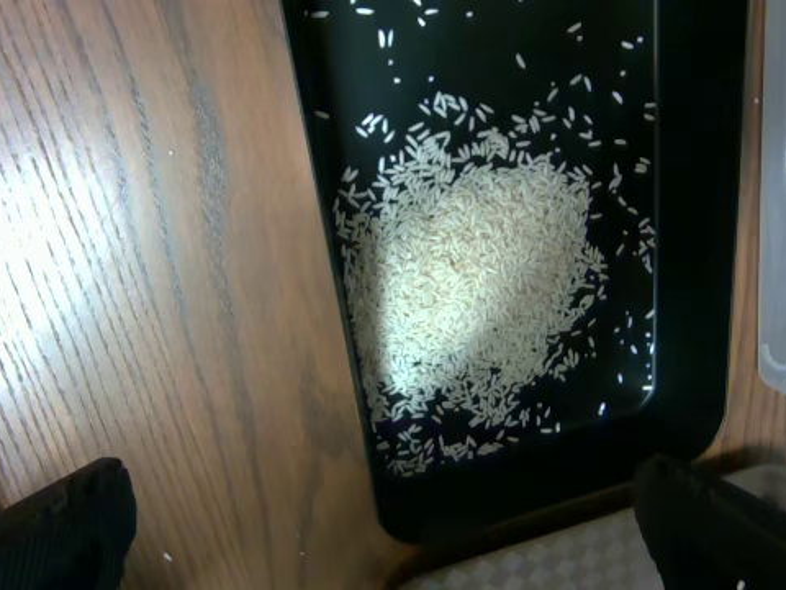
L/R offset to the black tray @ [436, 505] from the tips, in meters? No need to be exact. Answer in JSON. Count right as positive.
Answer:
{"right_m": 0.03}
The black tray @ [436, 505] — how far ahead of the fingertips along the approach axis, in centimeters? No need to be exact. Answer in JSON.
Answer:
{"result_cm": 13}
